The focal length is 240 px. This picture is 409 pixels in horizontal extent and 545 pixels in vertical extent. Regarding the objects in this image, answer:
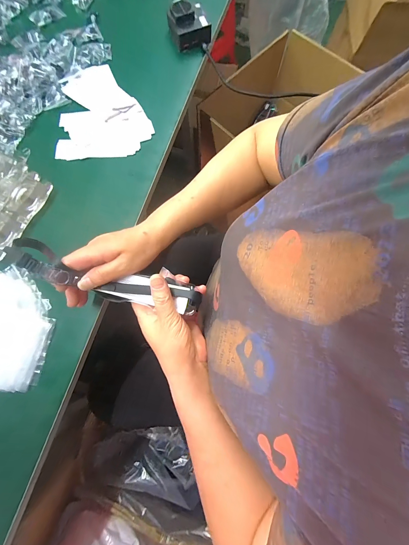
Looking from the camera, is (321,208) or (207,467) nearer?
(321,208)

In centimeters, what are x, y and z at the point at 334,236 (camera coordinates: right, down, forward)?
(9.2, -2.6, 16.9)

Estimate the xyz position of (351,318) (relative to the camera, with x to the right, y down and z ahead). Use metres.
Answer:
(0.091, 0.028, 0.151)

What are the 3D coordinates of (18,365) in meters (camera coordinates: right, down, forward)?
(-0.272, 0.135, 0.346)

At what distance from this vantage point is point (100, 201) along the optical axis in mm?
461

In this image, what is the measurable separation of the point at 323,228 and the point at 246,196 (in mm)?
226

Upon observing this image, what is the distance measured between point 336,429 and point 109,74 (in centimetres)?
65.5

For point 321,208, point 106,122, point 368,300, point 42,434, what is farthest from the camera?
point 42,434

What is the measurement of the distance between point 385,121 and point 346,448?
214mm

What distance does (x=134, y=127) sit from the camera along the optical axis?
437 mm

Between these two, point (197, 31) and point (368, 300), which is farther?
point (197, 31)

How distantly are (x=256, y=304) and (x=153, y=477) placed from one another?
65.3 cm

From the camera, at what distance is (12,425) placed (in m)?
0.538

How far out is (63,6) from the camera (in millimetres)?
504

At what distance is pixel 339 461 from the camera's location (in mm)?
150

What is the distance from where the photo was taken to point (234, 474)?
0.890ft

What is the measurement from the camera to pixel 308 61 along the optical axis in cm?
75.2

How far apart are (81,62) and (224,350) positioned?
0.617m

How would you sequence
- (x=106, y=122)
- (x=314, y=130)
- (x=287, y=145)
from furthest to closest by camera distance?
(x=106, y=122), (x=287, y=145), (x=314, y=130)

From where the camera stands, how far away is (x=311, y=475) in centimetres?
16.4

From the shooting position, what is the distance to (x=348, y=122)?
183 millimetres

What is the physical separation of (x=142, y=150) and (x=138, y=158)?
17 millimetres
